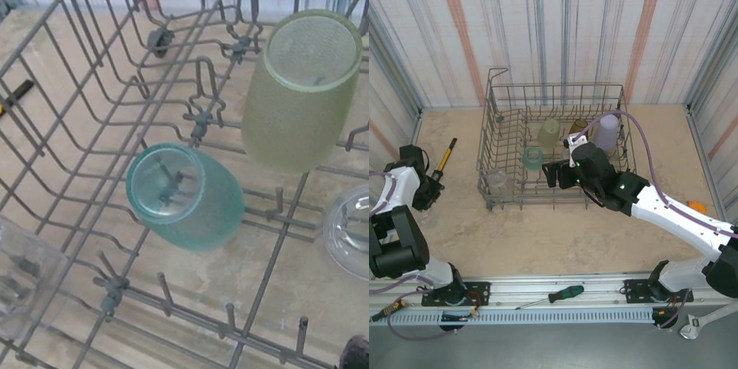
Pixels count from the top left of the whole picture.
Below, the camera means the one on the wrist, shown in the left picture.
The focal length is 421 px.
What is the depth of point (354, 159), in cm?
38.2
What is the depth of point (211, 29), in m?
0.535
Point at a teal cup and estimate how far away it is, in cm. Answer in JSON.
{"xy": [184, 197], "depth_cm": 27.0}
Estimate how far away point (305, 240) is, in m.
0.350
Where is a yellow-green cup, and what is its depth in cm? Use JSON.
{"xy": [301, 92], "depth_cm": 27.4}
